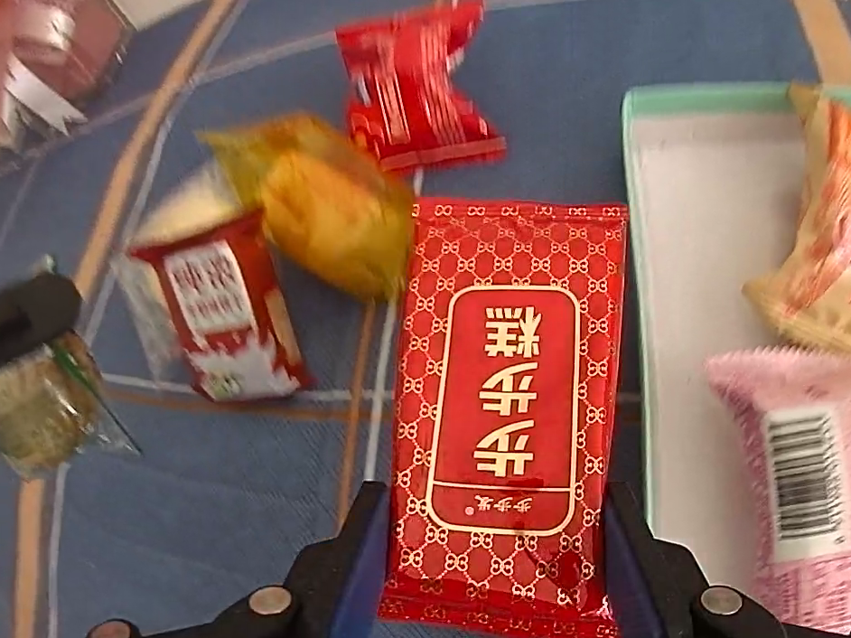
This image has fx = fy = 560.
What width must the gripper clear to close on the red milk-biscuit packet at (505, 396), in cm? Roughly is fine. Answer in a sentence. The physical width of the red milk-biscuit packet at (505, 396) comes out to 5cm.
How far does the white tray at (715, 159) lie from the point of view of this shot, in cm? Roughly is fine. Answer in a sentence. From where the picture was taken, the white tray at (715, 159) is about 20cm away.
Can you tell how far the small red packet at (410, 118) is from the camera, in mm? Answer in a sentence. Along the camera's viewing axis, the small red packet at (410, 118) is 235mm out.
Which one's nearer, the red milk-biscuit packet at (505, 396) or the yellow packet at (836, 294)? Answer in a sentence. Checking the red milk-biscuit packet at (505, 396) against the yellow packet at (836, 294), the one with less depth is the red milk-biscuit packet.
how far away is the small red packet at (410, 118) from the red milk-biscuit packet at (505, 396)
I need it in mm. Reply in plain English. Straight-line distance, the red milk-biscuit packet at (505, 396) to the small red packet at (410, 118): 169mm.
